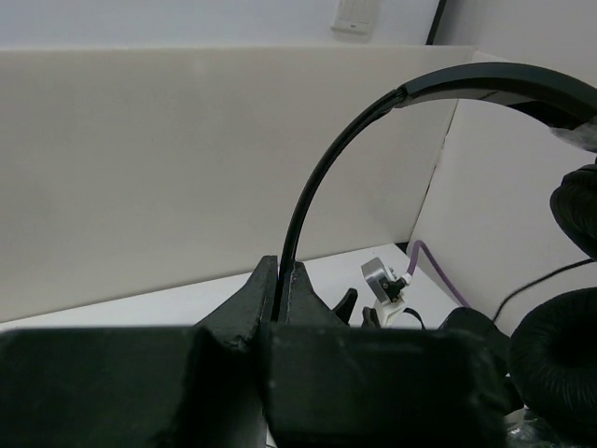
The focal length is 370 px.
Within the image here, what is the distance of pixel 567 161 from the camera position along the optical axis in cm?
69.2

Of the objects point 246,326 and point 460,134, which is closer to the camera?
point 246,326

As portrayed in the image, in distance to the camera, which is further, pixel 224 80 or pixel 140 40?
pixel 224 80

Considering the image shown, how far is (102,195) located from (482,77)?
25.56 inches

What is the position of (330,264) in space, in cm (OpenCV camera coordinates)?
(8.6, 9.9, 98.2)

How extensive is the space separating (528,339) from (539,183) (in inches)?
28.18

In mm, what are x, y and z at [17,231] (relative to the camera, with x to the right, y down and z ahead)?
(-468, 6, 603)

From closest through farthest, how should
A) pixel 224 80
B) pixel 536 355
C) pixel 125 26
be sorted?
pixel 536 355 < pixel 125 26 < pixel 224 80

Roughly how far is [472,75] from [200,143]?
1.924 feet

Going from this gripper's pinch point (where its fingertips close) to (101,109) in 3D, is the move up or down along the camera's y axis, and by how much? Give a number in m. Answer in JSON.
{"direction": "up", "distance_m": 0.194}

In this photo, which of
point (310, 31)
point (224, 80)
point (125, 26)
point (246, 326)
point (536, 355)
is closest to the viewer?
point (246, 326)

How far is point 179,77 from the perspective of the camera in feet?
1.865

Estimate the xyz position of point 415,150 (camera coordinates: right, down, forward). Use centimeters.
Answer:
(28.9, -18.9, 90.4)

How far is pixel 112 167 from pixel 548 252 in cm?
85.5

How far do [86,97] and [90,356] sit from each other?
61.2cm

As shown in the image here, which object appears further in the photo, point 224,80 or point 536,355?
point 224,80

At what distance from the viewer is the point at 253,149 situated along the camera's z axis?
2.317 feet

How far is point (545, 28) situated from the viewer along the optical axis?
2.170ft

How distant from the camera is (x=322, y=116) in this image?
726 mm

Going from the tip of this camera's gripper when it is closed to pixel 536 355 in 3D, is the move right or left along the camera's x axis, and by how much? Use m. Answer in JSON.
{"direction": "right", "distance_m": 0.108}

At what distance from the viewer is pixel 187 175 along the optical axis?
679mm

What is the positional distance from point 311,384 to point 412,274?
102.2 centimetres

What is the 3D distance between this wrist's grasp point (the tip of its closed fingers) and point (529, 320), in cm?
11.7

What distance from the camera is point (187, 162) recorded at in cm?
66.3

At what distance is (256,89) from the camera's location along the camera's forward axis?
0.635 m

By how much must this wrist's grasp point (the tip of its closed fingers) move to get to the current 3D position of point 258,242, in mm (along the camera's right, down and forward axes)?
(-87, 18, 714)

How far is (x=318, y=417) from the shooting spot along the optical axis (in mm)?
29
